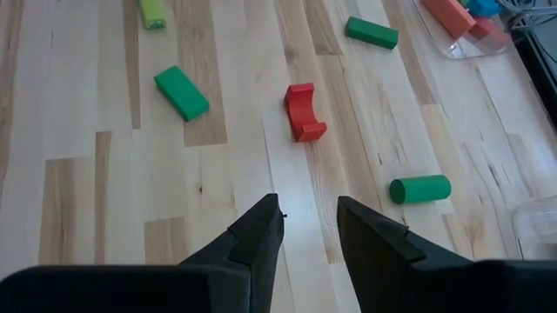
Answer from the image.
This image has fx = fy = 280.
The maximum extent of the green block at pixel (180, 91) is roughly 0.063 m.
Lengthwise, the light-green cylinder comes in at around 0.067 m.
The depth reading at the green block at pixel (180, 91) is 0.309 m.
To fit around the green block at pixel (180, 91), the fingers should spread 0.031 m.
